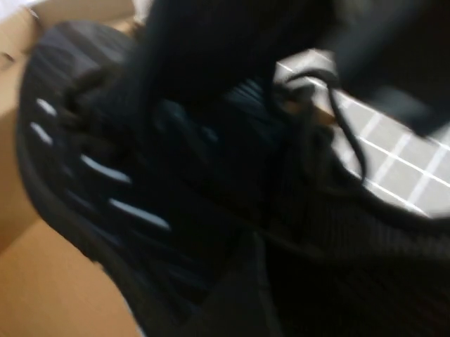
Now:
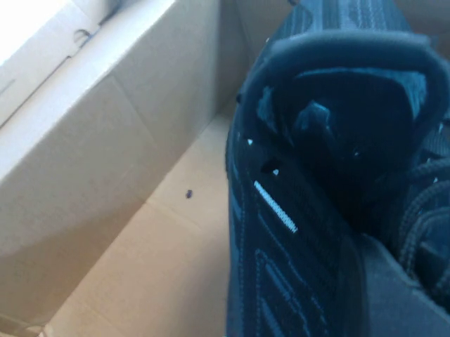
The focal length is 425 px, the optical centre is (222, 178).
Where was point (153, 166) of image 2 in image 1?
hidden
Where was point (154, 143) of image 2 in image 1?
hidden
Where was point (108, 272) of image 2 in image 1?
out of view
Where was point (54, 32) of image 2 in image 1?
out of view
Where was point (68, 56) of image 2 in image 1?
out of view
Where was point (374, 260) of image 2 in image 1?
on the gripper
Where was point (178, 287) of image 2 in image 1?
[58, 293]
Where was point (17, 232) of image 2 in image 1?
out of view
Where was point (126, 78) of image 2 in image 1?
hidden
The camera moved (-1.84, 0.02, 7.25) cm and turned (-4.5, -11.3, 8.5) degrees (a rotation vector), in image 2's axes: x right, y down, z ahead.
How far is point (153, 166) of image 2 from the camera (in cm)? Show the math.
Match in image 1: hidden, so can't triangulate
Depth ≈ 36.3 cm
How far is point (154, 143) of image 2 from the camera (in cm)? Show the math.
Match in image 1: hidden, so can't triangulate
Depth ≈ 35.2 cm
